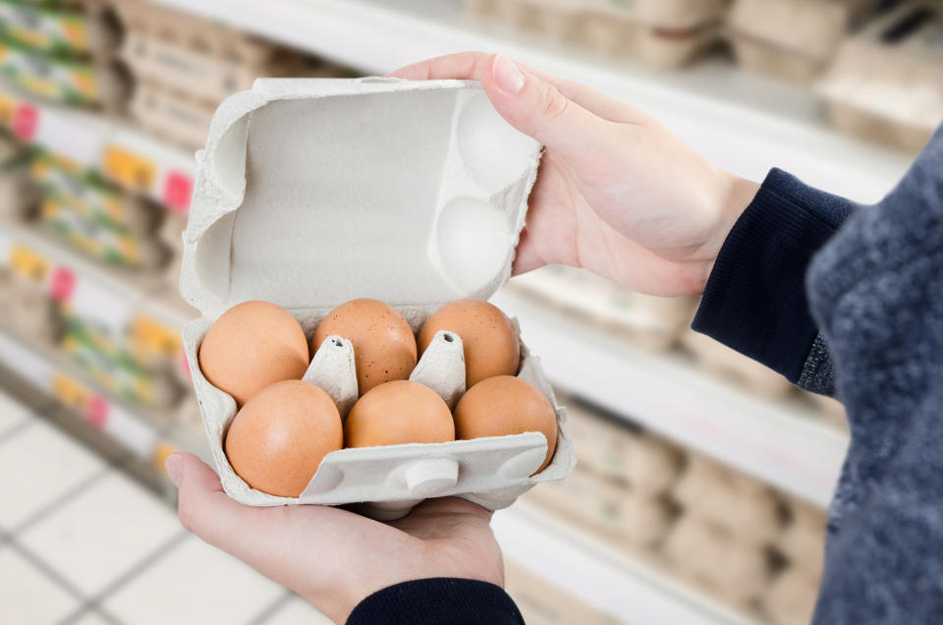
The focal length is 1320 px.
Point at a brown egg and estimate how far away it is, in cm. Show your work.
Position in the image: (284, 437)
Edges: (243, 479), (326, 393)
Apparent size = sqrt((326 - 243)^2 + (479 - 393)^2) = 120 px
Actual size: about 4.6 cm
Depth = focal length * actual size / apparent size = 1320 * 4.6 / 120 = 50.6 cm
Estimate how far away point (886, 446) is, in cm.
35.8
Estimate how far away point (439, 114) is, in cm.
58.5
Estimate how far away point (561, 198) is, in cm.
62.2
